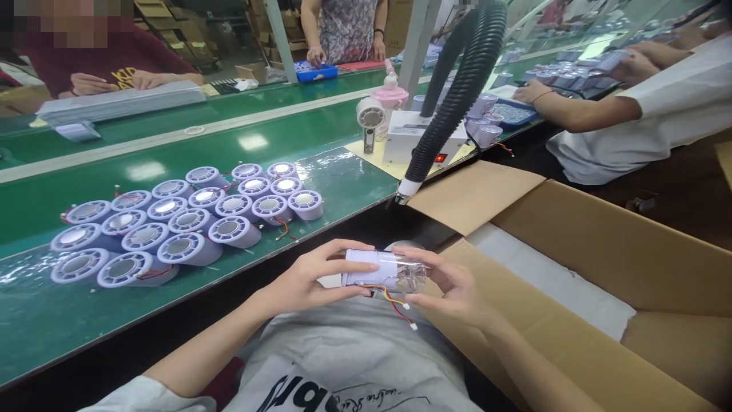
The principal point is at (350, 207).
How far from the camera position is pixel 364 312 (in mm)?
383

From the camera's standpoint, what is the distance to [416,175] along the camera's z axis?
0.238 m

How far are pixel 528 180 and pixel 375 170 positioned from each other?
1.291 ft

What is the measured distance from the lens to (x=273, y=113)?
0.675m

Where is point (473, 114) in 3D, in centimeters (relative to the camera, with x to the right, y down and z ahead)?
(32.8, -32.8, 47.9)

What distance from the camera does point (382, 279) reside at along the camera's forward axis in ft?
0.620

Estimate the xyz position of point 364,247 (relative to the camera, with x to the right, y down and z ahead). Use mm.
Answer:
(16, 65, 214)

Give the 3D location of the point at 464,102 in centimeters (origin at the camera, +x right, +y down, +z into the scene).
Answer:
(10.5, -12.7, 16.6)

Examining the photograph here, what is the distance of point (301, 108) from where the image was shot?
27.51 inches

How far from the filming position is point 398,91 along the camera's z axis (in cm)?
43.8

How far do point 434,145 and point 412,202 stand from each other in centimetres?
23.8

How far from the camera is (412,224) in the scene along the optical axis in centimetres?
118.4

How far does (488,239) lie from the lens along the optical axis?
636mm

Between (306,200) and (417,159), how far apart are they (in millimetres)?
192

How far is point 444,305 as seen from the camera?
0.623 ft
